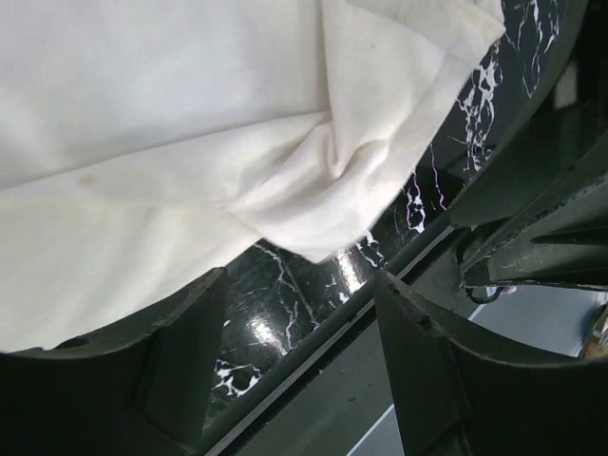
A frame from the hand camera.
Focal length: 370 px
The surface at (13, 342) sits 18 cm from the camera.
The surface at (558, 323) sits 65 cm from the camera.
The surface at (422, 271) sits 38 cm from the camera.
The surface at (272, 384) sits 30 cm from the camera.
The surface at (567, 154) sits 18 cm from the camera.
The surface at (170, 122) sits 20 cm from the camera.
